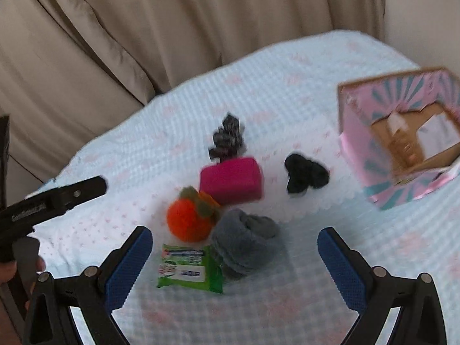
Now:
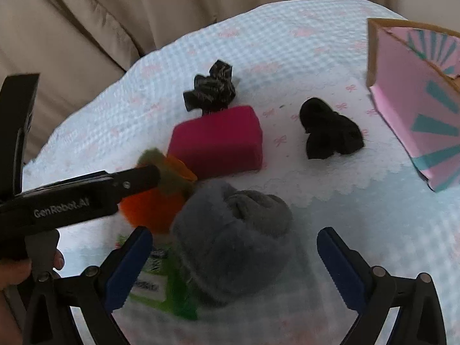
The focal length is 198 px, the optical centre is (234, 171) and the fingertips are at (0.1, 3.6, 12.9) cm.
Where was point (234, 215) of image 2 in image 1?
[245, 227]
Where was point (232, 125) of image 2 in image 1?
[241, 170]
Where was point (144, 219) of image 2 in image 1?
[188, 233]
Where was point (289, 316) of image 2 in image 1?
[278, 288]
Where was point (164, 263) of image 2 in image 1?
[203, 258]
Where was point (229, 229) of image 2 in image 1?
[243, 235]
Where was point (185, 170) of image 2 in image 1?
[212, 201]
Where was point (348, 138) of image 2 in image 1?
[316, 178]
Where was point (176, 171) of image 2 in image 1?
[206, 202]
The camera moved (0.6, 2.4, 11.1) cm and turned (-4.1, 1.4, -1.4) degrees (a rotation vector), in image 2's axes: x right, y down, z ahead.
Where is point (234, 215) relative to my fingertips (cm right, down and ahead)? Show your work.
In image 1: (245, 227)
Lens distortion: small
Corrected for the turn = (245, 227) rotated by (4.1, -1.4, 1.4) degrees = (239, 212)
Parallax in x = 239 - 234 = 5 px, too small to triangulate
Depth ~ 11.9 cm
Right of the camera = (x - centre x) * depth / focal length = (234 - 234) * 11.9 / 198 = 0.0 cm
Down from the camera = (y - centre y) * depth / focal length = (215 - 171) * 11.9 / 198 = 2.6 cm
Offset = (right, down, depth) - fingertips = (0.0, 2.6, 11.9) - (0.1, 3.6, 12.9) = (-0.1, -1.0, -1.0) cm
Would the fingertips close on that exact spot? maybe
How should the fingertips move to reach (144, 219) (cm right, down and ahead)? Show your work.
In image 1: (188, 233)
Lens distortion: too large to triangulate
Depth ~ 16.5 cm
Right of the camera ~ -8.3 cm
Down from the camera ~ 4.4 cm
Offset = (right, down, depth) - fingertips = (-8.3, 4.4, 16.5) - (0.1, 3.6, 12.9) = (-8.4, 0.8, 3.6) cm
Would the fingertips close on that exact spot? no
